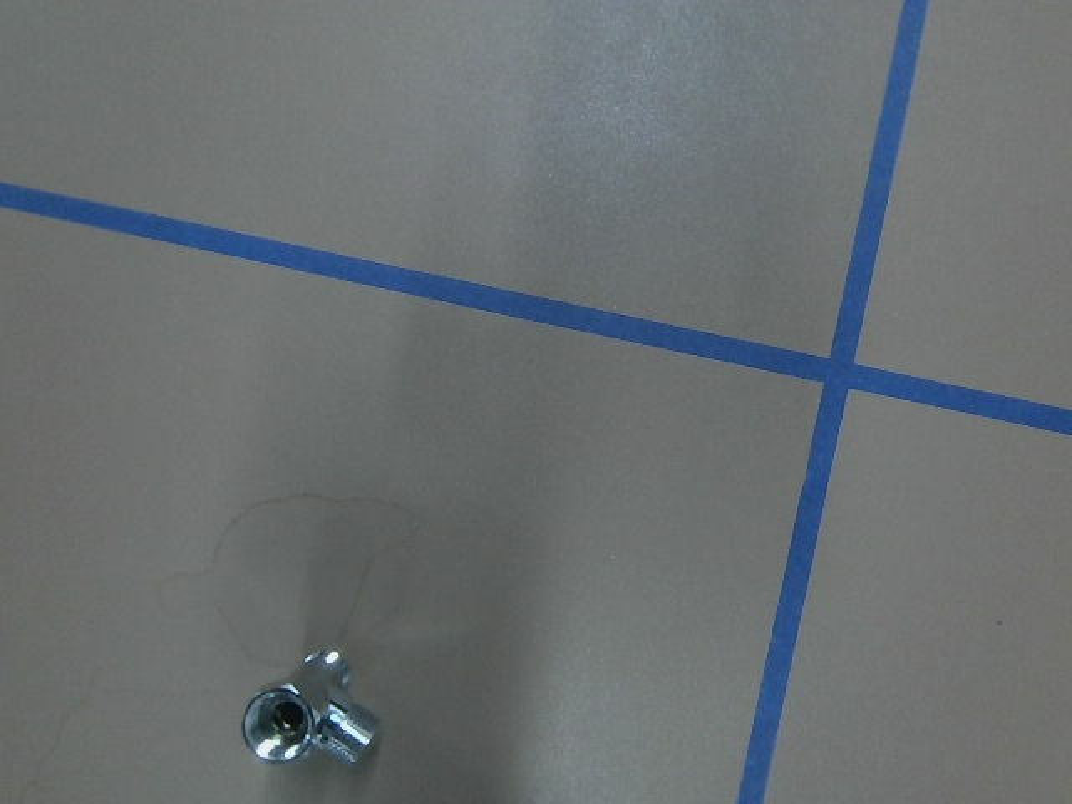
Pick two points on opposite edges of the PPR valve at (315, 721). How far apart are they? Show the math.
Real size ≈ 3.8 cm
Edges: (264, 760), (348, 697)
Apparent size = √((348 - 264)² + (760 - 697)²) = 105 px
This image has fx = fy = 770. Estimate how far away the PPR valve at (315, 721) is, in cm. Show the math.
Distance = focal length · real size / apparent size = 770 · 3.8 / 105 = 27.9 cm
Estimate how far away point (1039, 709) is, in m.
0.311
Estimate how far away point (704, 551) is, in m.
0.316
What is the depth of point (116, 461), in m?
0.320
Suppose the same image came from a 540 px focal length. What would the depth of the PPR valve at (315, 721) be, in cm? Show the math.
Distance = focal length · real size / apparent size = 540 · 3.8 / 105 = 19.5 cm
